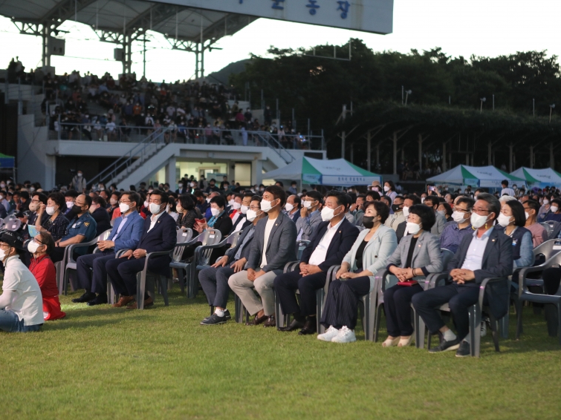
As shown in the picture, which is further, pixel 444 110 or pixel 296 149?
pixel 444 110

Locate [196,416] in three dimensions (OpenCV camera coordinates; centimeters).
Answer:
(-54, 134, 504)

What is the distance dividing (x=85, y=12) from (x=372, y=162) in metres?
20.7

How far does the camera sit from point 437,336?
7.89m

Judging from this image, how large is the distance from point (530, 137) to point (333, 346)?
159ft

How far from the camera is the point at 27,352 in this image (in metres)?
7.07

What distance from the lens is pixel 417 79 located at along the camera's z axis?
176 feet

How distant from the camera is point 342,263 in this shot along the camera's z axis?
7838 millimetres

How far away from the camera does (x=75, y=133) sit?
30364 mm

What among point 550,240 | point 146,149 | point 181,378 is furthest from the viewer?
point 146,149

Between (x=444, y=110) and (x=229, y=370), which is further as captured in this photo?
(x=444, y=110)

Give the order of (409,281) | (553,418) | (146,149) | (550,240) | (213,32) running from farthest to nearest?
(213,32)
(146,149)
(550,240)
(409,281)
(553,418)

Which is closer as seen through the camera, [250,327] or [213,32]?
[250,327]

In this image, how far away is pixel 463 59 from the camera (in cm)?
7016

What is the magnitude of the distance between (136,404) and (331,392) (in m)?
1.37

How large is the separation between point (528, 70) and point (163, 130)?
4633cm

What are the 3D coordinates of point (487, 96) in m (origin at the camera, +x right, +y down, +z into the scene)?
(16.61, -9.14, 62.15)

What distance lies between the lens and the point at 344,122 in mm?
43444

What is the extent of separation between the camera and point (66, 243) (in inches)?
440

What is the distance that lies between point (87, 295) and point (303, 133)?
2873 cm

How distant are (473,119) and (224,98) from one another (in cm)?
1642

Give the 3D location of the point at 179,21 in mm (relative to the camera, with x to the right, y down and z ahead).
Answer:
(-4769, -8928, 36871)

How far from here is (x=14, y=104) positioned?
34.6 metres
